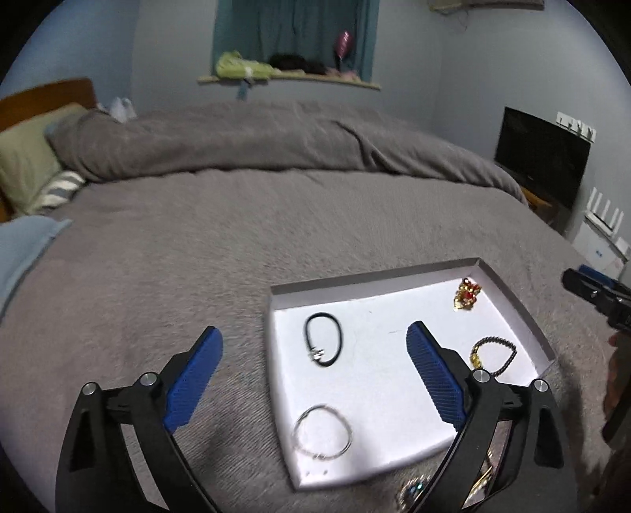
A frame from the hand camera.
lens-to-spot at pixel <417, 336> distance	101 millimetres
lens-to-spot at pixel <459, 180> distance	687 millimetres
lens-to-spot at pixel <333, 244> distance	364 millimetres
lens-to-spot at pixel <357, 154> distance	626 millimetres
lens-to-spot at pixel <175, 294> distance	262 millimetres
lens-to-spot at pixel <437, 234> distance	412 millimetres
depth to the spot at pixel <290, 156>	601 millimetres
